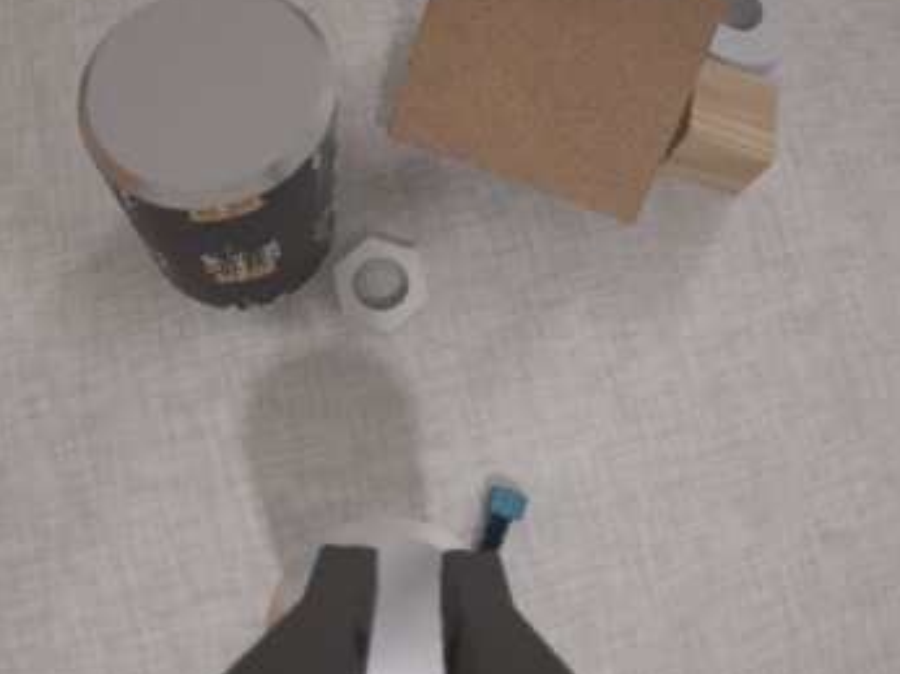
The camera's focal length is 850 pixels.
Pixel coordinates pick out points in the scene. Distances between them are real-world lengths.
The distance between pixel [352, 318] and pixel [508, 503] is 8.6 cm.
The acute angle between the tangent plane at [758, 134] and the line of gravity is 90 deg.
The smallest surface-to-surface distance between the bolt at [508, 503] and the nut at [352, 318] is 6.6 cm.
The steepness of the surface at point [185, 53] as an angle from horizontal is 0 deg.
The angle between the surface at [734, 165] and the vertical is 1 deg.
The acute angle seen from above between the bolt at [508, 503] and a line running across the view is 70 deg.
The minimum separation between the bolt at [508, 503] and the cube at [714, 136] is 15.0 cm.
